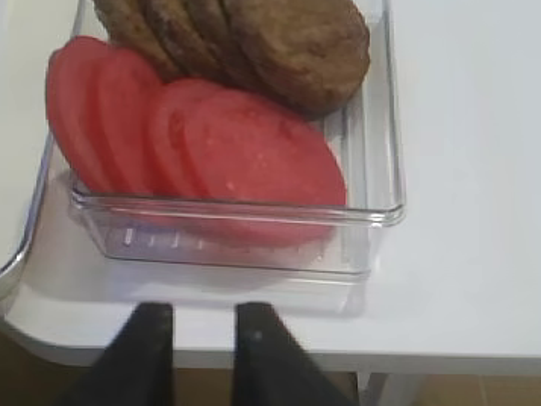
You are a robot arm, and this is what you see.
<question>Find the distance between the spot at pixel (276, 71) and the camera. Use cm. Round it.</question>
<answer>The estimated depth of the spot at pixel (276, 71) from the camera is 34 centimetres.</answer>
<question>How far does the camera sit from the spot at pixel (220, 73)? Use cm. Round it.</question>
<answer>The spot at pixel (220, 73) is at a depth of 35 centimetres.</answer>
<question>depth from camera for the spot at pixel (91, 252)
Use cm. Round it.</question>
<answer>From the viewpoint of this photo, the spot at pixel (91, 252) is 33 centimetres away.</answer>
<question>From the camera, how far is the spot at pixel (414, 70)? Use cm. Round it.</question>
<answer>Measured from the camera, the spot at pixel (414, 70) is 41 centimetres away.</answer>
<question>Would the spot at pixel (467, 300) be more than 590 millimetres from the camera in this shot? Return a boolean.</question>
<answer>false</answer>
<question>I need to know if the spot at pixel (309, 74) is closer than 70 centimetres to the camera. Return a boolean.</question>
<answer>true</answer>
